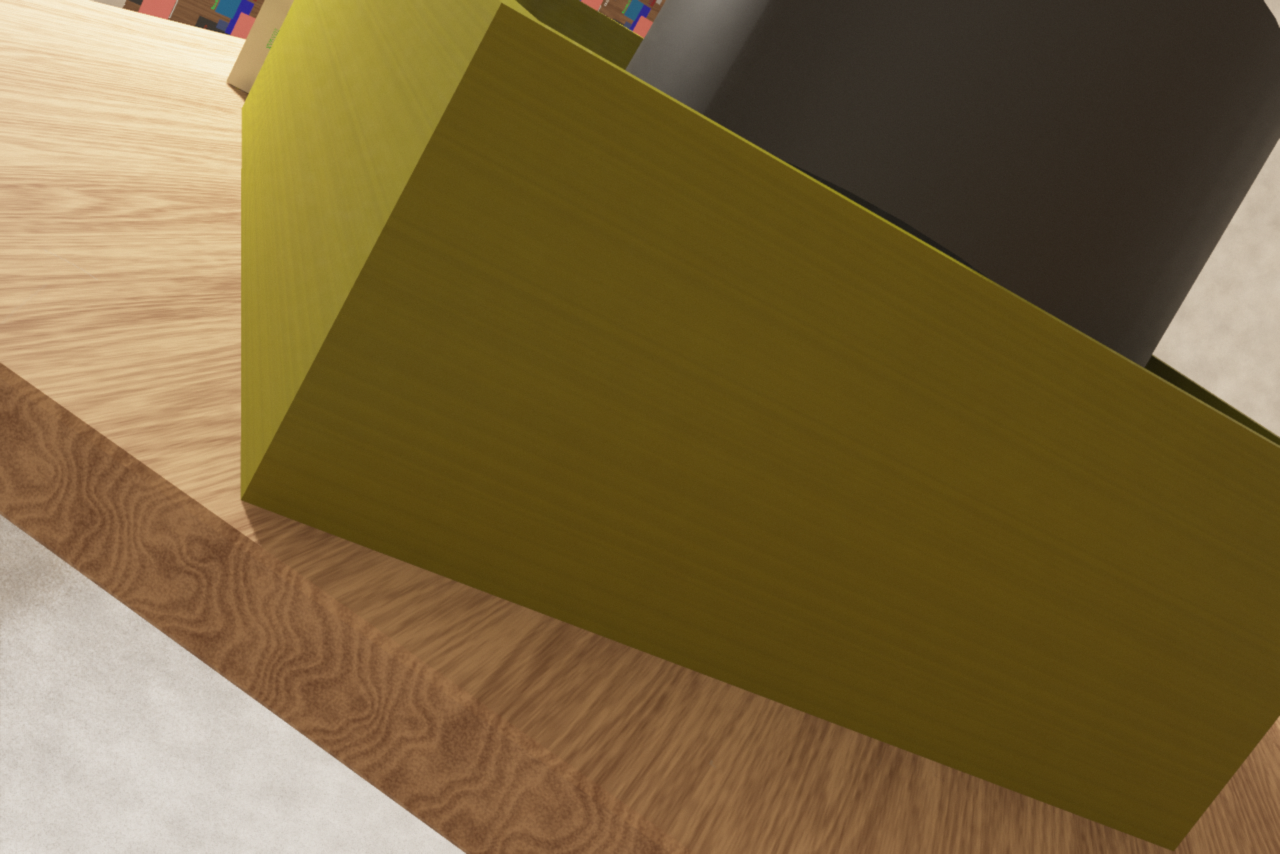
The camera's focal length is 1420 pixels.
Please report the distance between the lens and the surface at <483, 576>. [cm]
Maybe 33.4 centimetres.

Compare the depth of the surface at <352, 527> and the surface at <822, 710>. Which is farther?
It's the surface at <822, 710>.

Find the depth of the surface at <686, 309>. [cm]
About 31.8 centimetres.

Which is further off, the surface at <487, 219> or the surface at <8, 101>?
The surface at <8, 101>, by depth.

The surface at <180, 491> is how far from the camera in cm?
It's roughly 30.0 centimetres from the lens.

